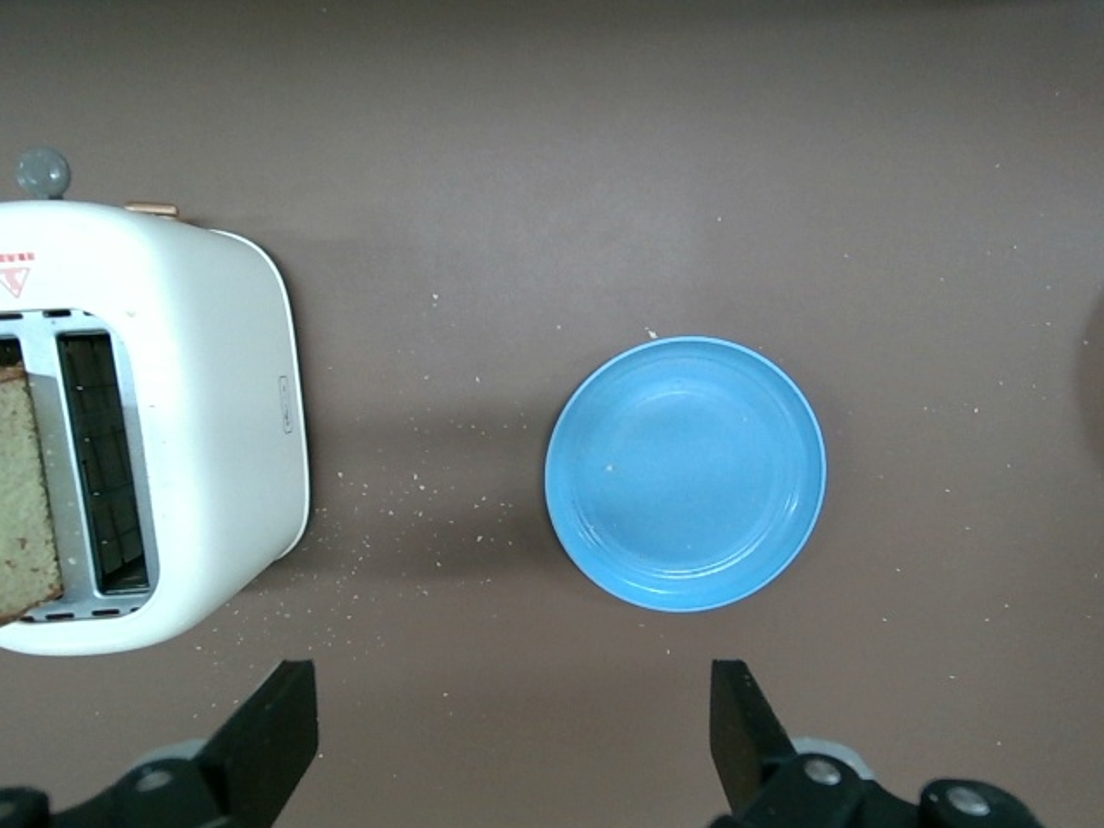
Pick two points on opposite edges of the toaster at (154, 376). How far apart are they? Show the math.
Real span: about 21.1 cm
Edge pixels: (154, 216), (154, 642)
Span in pixels = 642 - 216 = 426 px
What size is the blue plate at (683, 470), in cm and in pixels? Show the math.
Real span: about 19.9 cm
Edge pixels: (545, 473), (825, 473)
Span in pixels = 825 - 545 = 280 px
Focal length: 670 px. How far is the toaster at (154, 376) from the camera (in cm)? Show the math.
Depth = focal length * real span / span in pixels = 670 * 21.1 / 426 = 33.2 cm
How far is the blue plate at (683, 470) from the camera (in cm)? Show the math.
Depth = focal length * real span / span in pixels = 670 * 19.9 / 280 = 47.6 cm
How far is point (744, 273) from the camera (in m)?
0.47
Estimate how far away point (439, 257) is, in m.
0.46
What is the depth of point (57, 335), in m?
0.31
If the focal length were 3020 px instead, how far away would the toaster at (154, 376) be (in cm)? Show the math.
Depth = focal length * real span / span in pixels = 3020 * 21.1 / 426 = 149.6 cm
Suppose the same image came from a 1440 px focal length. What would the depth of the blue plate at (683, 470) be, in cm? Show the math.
Depth = focal length * real span / span in pixels = 1440 * 19.9 / 280 = 102.3 cm
